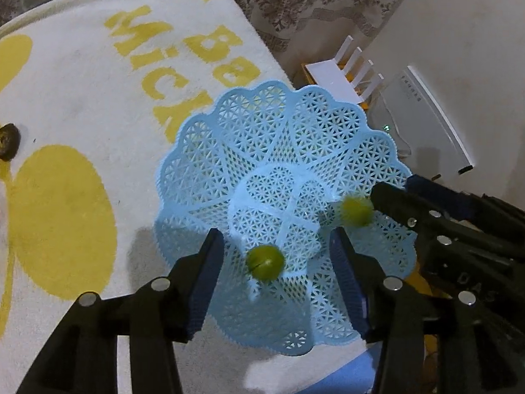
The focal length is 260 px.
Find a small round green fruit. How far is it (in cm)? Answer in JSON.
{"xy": [265, 263], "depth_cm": 18.5}
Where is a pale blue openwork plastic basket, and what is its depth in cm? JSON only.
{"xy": [279, 125], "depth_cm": 23.9}
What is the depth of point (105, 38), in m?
0.242
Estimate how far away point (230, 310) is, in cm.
15.5
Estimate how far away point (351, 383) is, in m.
0.185
